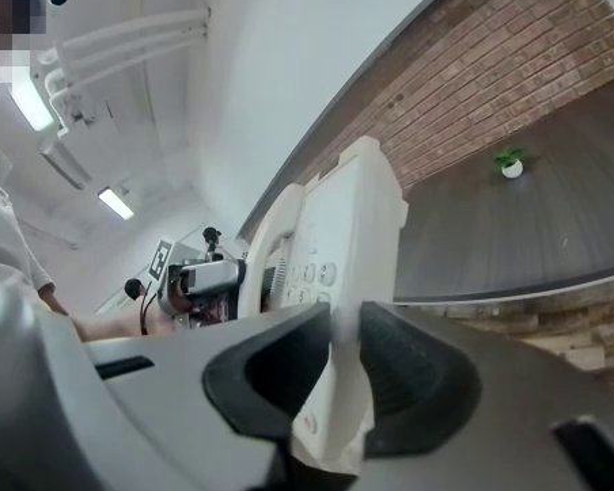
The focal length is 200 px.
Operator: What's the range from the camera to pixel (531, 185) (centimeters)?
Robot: It's about 32.2 centimeters away.
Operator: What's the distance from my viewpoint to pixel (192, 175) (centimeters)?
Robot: 395.2 centimeters from the camera.
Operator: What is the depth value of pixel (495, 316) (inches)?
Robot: I'd estimate 31.7 inches.
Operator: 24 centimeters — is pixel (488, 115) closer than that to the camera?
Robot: no
